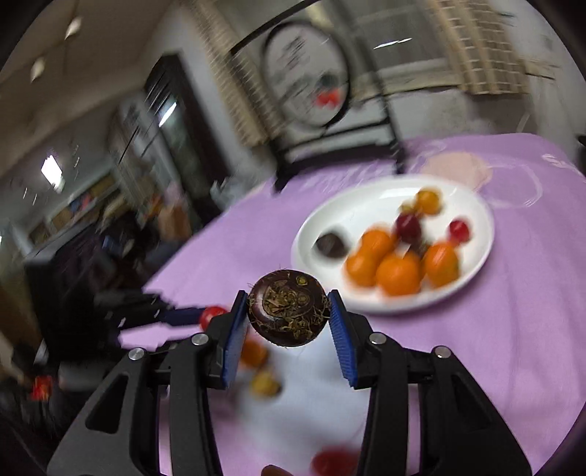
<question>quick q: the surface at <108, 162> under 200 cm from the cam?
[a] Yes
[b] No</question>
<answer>[b]</answer>
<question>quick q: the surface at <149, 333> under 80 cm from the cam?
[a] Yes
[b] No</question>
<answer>[a]</answer>
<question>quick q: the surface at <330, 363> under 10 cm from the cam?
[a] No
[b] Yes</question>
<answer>[a]</answer>
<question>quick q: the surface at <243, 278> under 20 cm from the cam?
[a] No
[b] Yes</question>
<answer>[a]</answer>
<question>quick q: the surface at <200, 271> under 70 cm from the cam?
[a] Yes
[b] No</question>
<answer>[a]</answer>
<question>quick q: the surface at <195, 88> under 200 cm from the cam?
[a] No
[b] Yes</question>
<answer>[b]</answer>
